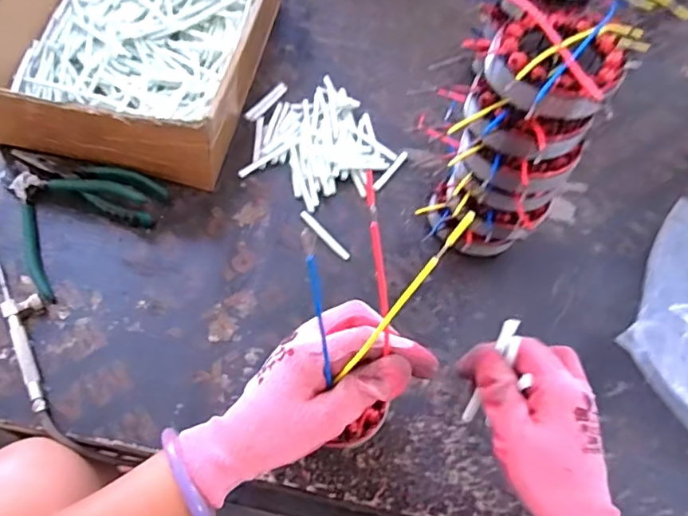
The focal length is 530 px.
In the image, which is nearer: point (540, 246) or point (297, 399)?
point (297, 399)

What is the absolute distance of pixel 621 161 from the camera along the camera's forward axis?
63.2cm

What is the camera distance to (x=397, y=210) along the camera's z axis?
0.55m

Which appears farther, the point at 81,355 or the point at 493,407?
the point at 81,355

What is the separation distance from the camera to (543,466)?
32.2 centimetres

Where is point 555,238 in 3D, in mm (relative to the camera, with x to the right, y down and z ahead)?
(203, -15, 562)

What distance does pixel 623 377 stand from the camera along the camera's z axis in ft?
1.61

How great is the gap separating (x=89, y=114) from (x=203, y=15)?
0.771 ft

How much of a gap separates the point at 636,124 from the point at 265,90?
1.362 feet

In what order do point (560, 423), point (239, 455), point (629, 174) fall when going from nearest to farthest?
point (239, 455) < point (560, 423) < point (629, 174)

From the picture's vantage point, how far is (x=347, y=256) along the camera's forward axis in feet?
1.69

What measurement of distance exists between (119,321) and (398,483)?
0.27m

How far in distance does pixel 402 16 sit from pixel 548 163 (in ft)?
1.22

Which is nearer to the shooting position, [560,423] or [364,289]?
[560,423]

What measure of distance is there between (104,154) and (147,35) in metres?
0.17

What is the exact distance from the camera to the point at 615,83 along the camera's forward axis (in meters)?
0.40

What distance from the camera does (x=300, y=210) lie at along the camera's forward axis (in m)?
0.53

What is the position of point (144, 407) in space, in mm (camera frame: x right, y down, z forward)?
(-165, 123, 409)

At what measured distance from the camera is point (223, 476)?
298 millimetres

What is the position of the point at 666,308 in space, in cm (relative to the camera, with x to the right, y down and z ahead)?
(26.0, 4.5, 47.6)

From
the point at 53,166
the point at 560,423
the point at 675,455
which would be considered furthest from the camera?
the point at 53,166

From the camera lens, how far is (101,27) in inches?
22.69

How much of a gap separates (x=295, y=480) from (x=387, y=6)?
58.8cm
